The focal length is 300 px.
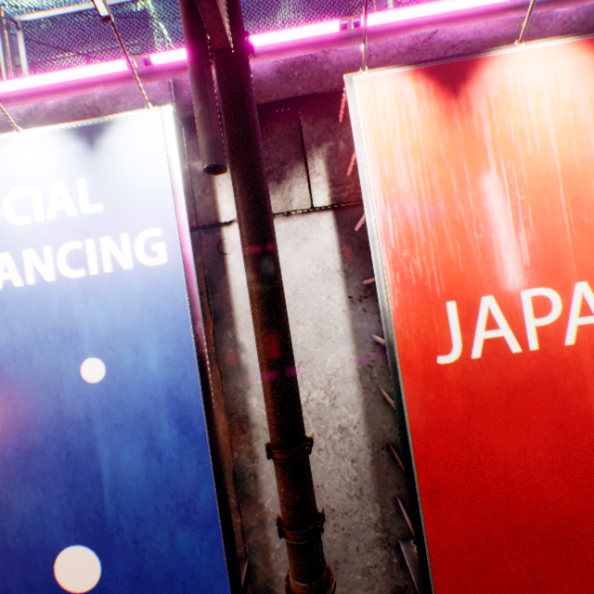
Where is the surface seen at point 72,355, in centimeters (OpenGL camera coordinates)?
(-185, -48, -246)

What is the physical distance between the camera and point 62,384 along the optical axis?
246 cm

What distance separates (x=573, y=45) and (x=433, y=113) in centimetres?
119

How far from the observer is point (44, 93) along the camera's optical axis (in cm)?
351

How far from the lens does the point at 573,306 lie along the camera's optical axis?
7.60ft

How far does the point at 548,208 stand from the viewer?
2328mm

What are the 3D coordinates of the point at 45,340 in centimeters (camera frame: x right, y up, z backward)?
(-209, -36, -247)

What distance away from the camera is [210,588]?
240 centimetres

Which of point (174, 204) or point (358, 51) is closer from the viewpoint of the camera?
point (174, 204)

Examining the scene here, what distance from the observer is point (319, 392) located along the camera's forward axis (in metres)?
3.06

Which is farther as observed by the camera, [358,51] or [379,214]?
[358,51]

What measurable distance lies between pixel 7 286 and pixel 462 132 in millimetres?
3924

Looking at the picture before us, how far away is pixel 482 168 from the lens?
235cm

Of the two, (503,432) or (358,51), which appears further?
(358,51)

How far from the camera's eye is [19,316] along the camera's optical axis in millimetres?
2475

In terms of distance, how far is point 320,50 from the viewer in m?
3.40

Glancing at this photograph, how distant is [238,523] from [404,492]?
174cm

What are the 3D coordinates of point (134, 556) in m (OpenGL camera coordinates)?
(-1.33, -2.12, -2.43)

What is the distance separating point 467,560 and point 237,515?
2104 millimetres

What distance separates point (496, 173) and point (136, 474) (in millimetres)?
3771

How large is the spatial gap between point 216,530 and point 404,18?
5.26 metres
